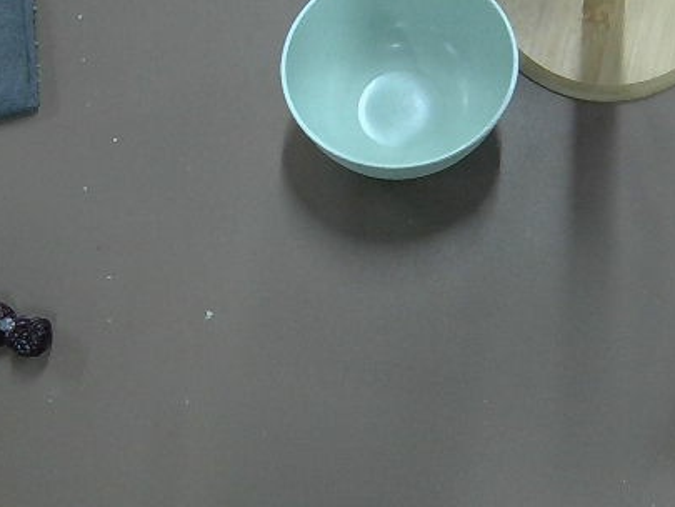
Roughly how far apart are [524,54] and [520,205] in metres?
0.10

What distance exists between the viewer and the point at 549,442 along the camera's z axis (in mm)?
419

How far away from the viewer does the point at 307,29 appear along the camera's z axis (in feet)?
1.51

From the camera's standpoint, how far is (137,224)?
489 mm

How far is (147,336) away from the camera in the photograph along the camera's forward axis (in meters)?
0.46

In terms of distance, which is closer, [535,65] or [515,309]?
[515,309]

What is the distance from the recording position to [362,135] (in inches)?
18.78

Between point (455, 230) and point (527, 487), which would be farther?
point (455, 230)

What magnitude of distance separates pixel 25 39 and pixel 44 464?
0.939ft

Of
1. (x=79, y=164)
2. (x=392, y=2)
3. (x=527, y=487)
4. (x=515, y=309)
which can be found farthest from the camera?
(x=79, y=164)

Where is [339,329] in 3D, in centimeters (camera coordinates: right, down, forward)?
(0.1, 4.5, 45.3)

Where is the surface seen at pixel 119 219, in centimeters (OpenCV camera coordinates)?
(-13.9, -2.2, 49.1)

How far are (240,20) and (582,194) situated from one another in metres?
0.25

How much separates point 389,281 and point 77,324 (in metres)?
0.19

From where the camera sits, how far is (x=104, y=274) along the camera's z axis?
0.48m

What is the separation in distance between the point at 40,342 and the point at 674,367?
0.36 metres

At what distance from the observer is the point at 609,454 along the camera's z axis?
1.358 feet

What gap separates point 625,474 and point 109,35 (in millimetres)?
431

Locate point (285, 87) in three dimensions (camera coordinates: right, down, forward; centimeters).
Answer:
(-2.9, -9.4, 43.9)

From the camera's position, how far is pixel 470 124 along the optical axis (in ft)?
1.51

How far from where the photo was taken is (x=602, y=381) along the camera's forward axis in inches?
16.81

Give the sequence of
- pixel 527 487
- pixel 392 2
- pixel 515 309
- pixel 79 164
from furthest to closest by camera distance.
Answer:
pixel 79 164 > pixel 392 2 > pixel 515 309 > pixel 527 487

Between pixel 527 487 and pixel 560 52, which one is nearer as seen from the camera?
pixel 527 487
